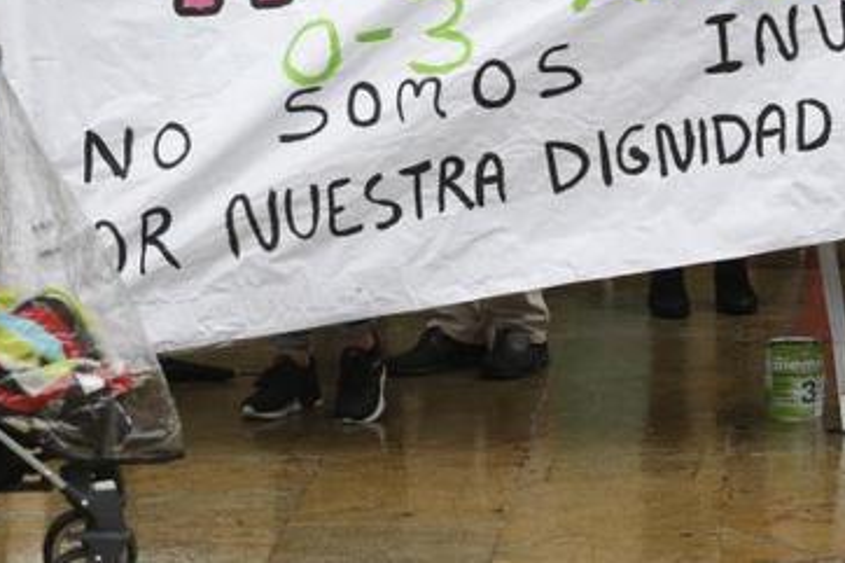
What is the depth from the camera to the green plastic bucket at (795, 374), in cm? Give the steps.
Edges: (795, 335), (795, 423)
Physical size across the view: about 21.1 cm
Size in pixels = 423 - 335 = 88 px
Focal length: about 3540 px
Distance from the camera = focal length * physical size / size in pixels = 3540 * 21.1 / 88 = 848.8 cm
